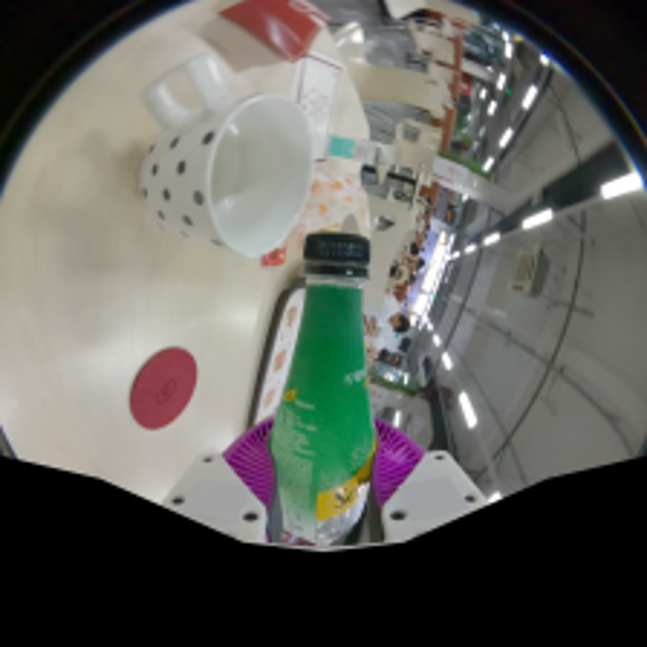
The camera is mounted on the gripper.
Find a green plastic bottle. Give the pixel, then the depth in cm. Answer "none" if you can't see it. [327, 371], 9 centimeters
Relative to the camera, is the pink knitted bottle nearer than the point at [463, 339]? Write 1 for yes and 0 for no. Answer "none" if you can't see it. none
